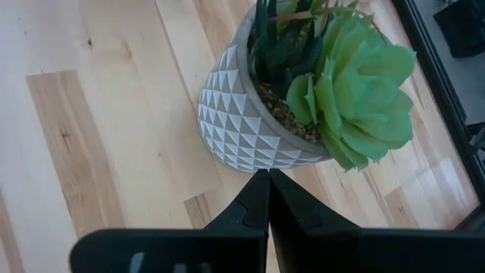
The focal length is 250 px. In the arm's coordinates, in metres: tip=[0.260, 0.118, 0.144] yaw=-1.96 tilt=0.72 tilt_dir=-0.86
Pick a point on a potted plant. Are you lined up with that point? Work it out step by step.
Potted plant: pixel (304, 102)
Spot straight below the gripper: (198, 195)
Offset right in the picture ≈ 0.028 m
Offset up in the picture ≈ 0.045 m
Picture right, in the arm's axes = (cos(yaw), sin(yaw)) = (cos(-1.96), sin(-1.96)) = (-0.379, -0.925)
Picture up, in the arm's axes = (-sin(yaw), cos(yaw)) = (0.925, -0.379)
Move = offset right * picture right + offset up * picture up = 0.028 * (-0.379, -0.925) + 0.045 * (0.925, -0.379) = (0.031, -0.043) m
Target = tip + move = (0.260, 0.118) + (0.031, -0.043) = (0.291, 0.075) m
Length of the move = sqrt(0.031^2 + (-0.043)^2) = 0.053 m
Lined up (within 0.02 m)? 0.053 >= 0.02, so no
